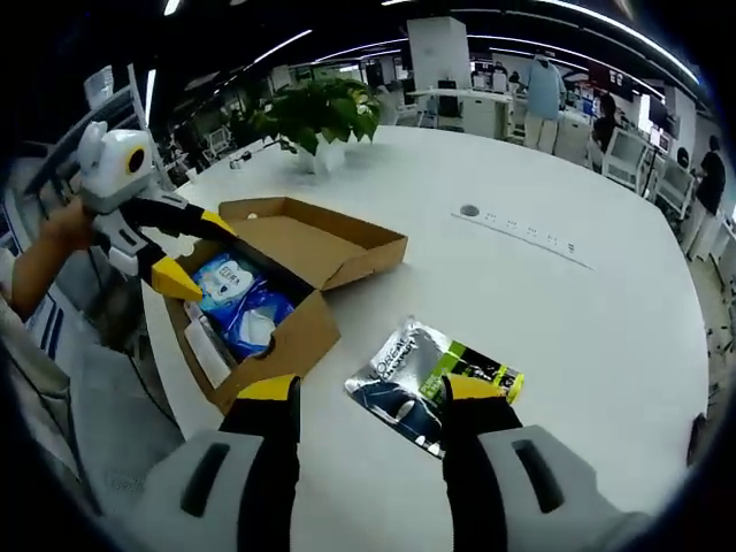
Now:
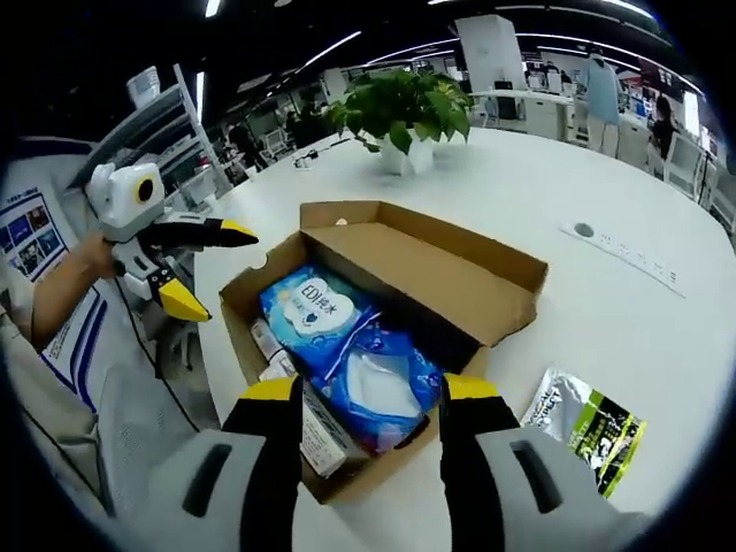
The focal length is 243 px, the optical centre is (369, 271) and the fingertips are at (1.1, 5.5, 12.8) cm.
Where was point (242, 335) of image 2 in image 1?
[177, 309]
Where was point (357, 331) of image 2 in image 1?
[249, 294]
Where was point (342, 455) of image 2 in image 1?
[229, 374]
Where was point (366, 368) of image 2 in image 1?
[253, 318]
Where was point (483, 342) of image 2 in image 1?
[315, 287]
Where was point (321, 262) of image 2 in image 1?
[235, 249]
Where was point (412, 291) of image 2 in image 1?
[281, 260]
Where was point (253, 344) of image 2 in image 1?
[184, 314]
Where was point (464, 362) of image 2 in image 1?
[299, 302]
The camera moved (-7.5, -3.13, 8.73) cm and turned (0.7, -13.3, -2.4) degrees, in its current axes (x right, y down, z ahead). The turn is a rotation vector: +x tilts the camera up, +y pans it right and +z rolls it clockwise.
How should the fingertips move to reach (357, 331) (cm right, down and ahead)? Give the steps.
Match in image 1: (249, 294)
Lens distortion: too large to triangulate
Depth ≈ 23.5 cm
Right of the camera ≈ -1.1 cm
Down from the camera ≈ 6.0 cm
From the fingertips = (right, down, depth) - fingertips = (-1.1, 6.0, 23.5) - (1.1, 5.5, 12.8) = (-2.2, 0.5, 10.7) cm
Would closing now pinch that exact spot? no
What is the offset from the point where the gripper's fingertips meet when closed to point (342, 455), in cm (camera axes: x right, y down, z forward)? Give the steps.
Match in image 1: (229, 374)
Lens distortion: too large to triangulate
Depth ≈ 13.5 cm
Right of the camera ≈ -1.9 cm
Down from the camera ≈ 13.1 cm
From the fingertips = (right, down, depth) - fingertips = (-1.9, 13.1, 13.5) - (1.1, 5.5, 12.8) = (-3.0, 7.6, 0.7) cm
Would closing now pinch that exact spot? no
